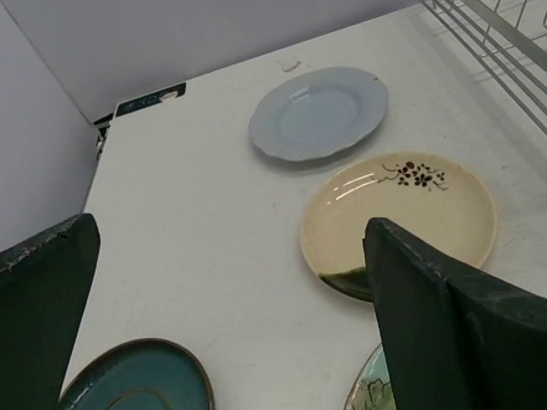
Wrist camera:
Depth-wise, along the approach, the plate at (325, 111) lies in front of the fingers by 0.304 metres.
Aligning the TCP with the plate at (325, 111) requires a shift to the right.
